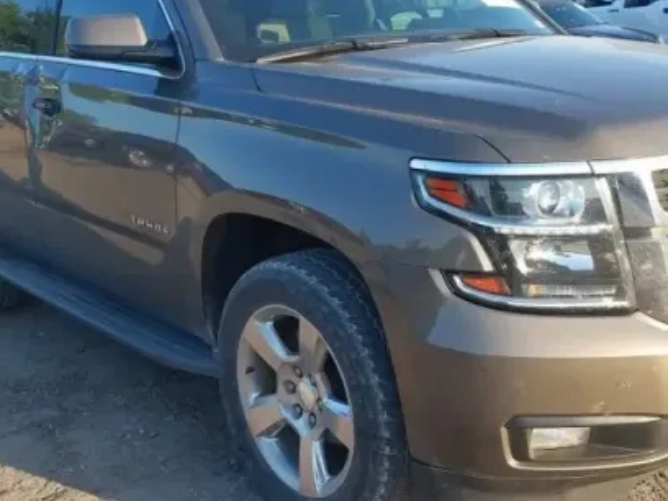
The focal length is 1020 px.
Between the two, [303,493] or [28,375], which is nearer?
[303,493]

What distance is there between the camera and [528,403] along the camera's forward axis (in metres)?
2.55

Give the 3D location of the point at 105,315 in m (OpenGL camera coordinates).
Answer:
(-0.91, -0.26, -4.12)

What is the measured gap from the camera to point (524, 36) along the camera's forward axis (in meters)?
3.93

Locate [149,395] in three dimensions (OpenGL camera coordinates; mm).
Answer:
(-788, -619, -4456)

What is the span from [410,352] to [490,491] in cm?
46

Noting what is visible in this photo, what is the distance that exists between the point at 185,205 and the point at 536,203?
1.35 meters

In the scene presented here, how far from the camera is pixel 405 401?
2741mm

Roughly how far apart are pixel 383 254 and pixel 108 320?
1726 mm

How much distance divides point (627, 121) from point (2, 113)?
310cm

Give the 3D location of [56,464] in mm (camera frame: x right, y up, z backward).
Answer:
(-1029, -791, -3885)

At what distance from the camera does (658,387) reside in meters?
2.53

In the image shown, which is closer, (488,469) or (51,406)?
(488,469)

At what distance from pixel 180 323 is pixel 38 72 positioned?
4.50ft

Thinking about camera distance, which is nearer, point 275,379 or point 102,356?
point 275,379

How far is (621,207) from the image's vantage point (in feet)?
8.26

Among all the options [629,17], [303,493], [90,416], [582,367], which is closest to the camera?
[582,367]

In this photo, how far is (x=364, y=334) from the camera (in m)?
2.83

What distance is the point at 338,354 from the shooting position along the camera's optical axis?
2.88 metres

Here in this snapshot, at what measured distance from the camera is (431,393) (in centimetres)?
265

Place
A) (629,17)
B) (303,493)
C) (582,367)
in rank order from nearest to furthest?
1. (582,367)
2. (303,493)
3. (629,17)

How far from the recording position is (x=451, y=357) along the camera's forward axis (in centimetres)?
257

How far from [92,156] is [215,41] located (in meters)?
0.78
